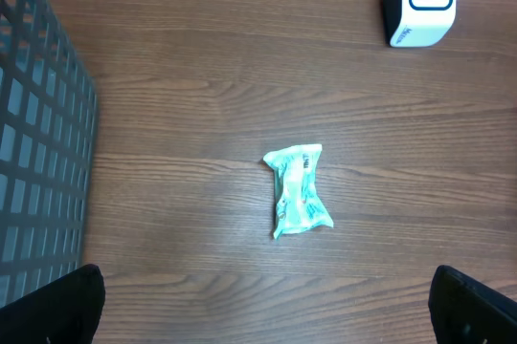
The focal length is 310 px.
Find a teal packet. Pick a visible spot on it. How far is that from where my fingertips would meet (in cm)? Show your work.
Where the fingertips would meet: pixel (259, 282), depth ~ 9.5 cm
Teal packet: pixel (302, 214), depth ~ 42.4 cm
Ahead = object depth - fingertip depth = 42.4 - 9.5 = 32.9 cm
Right of the fingertips ~ 5.4 cm
Down from the fingertips ~ 2.3 cm
Distance = sqrt(ahead**2 + right**2 + down**2) = sqrt(32.9**2 + 5.4**2 + 2.3**2) = 33.4 cm
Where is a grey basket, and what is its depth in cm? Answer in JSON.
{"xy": [25, 96], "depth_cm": 24.6}
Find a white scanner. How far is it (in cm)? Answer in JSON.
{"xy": [418, 19], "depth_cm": 47.0}
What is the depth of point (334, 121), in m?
0.48
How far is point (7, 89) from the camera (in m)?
0.22
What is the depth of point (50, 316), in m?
0.07
